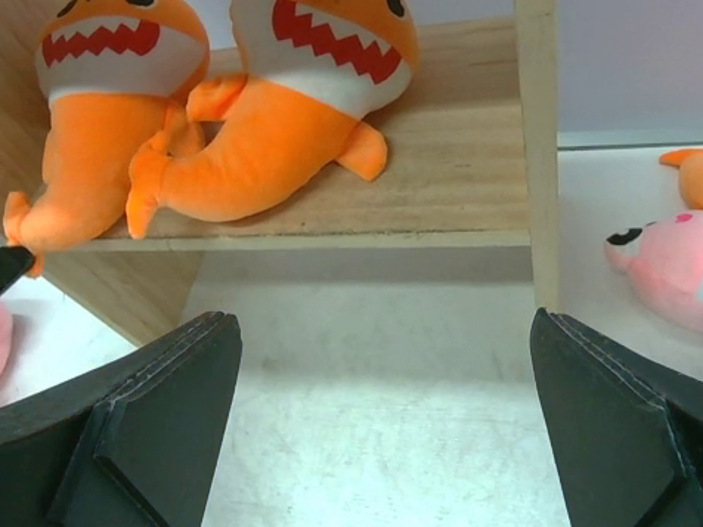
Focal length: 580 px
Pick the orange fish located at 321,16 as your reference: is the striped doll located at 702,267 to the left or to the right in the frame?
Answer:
right
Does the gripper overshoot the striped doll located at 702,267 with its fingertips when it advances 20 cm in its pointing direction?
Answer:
yes
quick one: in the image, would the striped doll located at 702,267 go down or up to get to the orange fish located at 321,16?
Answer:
up
